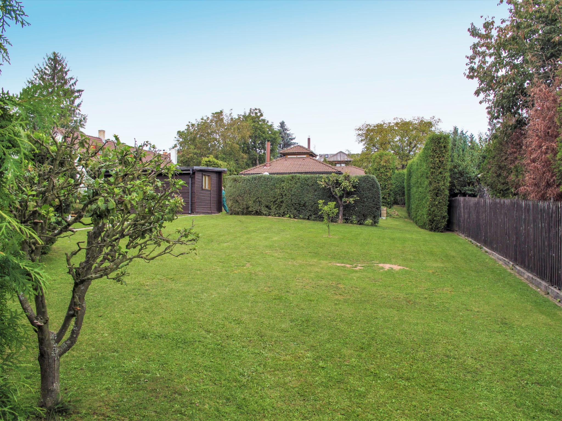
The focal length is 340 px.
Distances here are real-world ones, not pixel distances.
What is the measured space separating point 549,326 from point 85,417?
20.5 ft

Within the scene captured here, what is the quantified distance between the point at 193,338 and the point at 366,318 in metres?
2.62

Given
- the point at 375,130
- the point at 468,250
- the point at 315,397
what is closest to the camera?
the point at 315,397

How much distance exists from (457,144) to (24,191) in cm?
2778

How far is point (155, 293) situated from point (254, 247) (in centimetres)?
493

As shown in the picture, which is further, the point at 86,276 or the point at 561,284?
the point at 561,284

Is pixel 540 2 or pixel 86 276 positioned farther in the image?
pixel 540 2

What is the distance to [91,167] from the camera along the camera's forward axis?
2.91m

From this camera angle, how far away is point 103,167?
2945 mm

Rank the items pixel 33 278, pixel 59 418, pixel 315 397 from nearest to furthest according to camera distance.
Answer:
pixel 33 278 < pixel 59 418 < pixel 315 397

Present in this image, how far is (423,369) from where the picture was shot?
3.84 m

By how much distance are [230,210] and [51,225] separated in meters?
18.1

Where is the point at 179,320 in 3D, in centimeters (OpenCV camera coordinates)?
(-148, 160, 498)

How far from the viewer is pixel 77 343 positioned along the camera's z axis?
4168 millimetres

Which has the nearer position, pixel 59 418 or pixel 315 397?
pixel 59 418

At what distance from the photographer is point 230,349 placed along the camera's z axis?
4.18m

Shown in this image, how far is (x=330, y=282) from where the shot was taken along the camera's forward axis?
7391 millimetres

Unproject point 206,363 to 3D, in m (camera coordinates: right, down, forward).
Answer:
(-0.83, 1.71, 3.84)

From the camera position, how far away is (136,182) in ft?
9.33

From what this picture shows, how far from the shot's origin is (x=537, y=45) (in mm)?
15711

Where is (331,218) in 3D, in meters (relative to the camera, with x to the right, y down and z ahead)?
(2.79, 0.46, 18.92)

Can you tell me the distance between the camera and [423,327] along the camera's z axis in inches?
199

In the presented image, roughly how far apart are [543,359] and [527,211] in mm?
5706
